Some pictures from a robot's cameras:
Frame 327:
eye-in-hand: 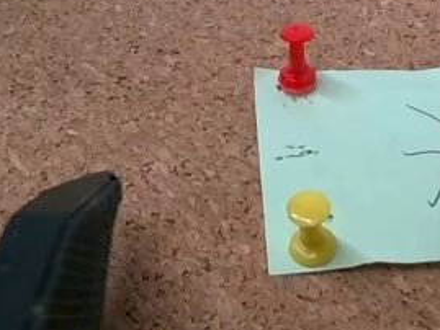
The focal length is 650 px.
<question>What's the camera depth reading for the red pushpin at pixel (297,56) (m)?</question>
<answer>about 0.130 metres</answer>
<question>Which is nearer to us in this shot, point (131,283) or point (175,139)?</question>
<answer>point (131,283)</answer>
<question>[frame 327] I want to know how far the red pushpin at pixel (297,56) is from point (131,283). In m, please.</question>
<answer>about 0.057 metres</answer>
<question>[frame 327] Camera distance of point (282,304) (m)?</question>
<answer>about 0.103 metres</answer>
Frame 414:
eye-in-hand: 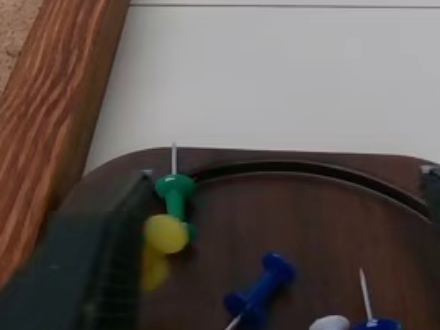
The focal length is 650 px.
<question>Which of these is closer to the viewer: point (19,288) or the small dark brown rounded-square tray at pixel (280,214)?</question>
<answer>point (19,288)</answer>
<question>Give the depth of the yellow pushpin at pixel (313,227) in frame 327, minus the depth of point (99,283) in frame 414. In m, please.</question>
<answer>0.033 metres</answer>
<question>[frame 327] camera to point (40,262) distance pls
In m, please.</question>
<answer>about 0.074 metres</answer>
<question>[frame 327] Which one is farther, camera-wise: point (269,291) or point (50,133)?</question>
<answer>point (50,133)</answer>
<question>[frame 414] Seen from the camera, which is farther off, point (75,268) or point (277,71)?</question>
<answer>point (277,71)</answer>
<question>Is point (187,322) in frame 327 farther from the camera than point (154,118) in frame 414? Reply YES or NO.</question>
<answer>NO</answer>
